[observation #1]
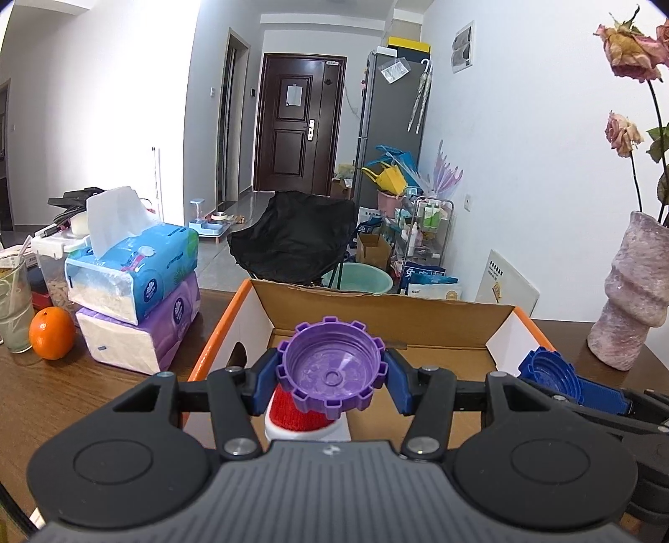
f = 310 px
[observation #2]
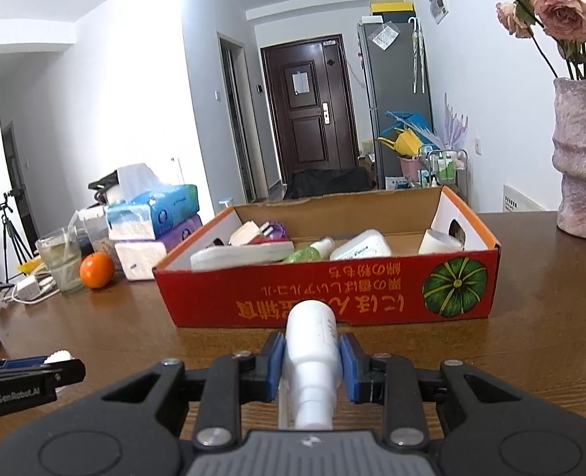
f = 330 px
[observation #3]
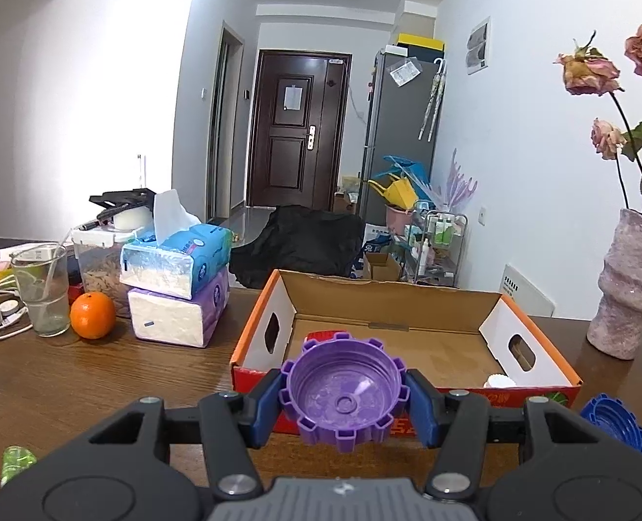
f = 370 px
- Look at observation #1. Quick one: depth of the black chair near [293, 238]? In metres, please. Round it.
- approx. 1.6 m
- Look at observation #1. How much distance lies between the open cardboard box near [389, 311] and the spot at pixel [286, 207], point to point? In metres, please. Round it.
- approx. 1.3 m
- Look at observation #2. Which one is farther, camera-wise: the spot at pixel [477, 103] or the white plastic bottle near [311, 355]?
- the spot at pixel [477, 103]
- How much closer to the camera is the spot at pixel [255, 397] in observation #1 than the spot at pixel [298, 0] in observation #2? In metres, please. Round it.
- 3.5 m
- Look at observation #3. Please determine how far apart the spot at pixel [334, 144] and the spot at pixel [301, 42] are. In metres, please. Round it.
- approx. 1.4 m
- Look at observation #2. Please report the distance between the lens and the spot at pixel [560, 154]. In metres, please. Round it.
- approx. 0.4 m
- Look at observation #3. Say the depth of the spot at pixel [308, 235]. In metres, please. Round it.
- approx. 1.8 m
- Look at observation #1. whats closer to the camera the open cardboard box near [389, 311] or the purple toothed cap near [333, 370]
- the purple toothed cap
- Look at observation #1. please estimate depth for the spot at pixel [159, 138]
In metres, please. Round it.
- approx. 2.1 m
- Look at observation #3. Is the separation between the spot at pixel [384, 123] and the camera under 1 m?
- no
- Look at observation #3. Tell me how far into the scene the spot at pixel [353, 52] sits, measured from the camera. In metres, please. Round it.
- approx. 4.1 m
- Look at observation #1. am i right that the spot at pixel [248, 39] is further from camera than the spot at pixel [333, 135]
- no
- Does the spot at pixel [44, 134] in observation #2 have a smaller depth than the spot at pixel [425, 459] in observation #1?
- no
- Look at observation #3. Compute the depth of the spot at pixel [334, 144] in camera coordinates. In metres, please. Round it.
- approx. 4.5 m
